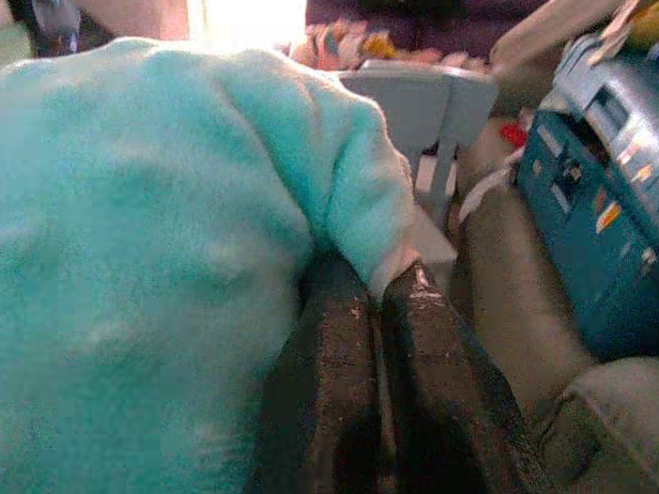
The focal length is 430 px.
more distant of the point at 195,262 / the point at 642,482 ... The point at 642,482.
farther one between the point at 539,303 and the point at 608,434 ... The point at 539,303.
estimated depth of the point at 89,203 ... 0.071 m.
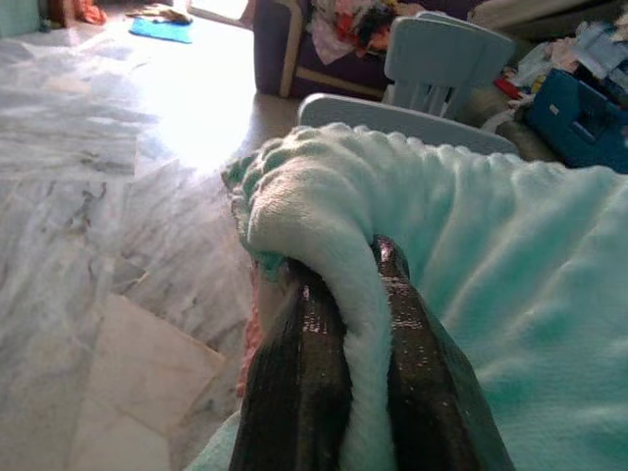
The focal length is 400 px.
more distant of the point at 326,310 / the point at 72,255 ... The point at 72,255.
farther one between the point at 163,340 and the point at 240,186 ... The point at 163,340.
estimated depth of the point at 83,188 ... 1.277 m.
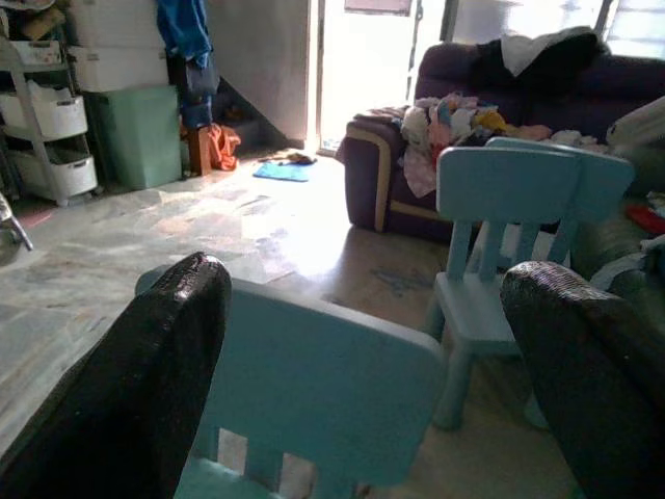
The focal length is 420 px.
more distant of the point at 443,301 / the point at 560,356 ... The point at 443,301.
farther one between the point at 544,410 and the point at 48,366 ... The point at 48,366.
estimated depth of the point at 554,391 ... 0.082 m.
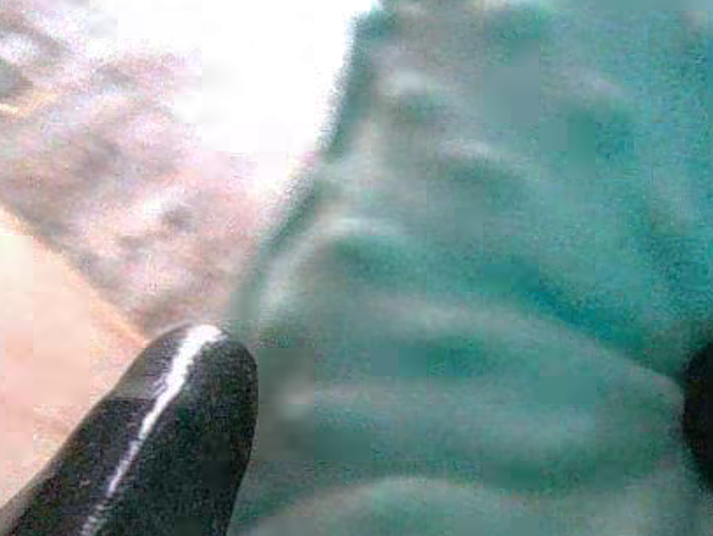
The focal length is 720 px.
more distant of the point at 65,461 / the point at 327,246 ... The point at 327,246.
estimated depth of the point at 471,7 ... 0.104 m.
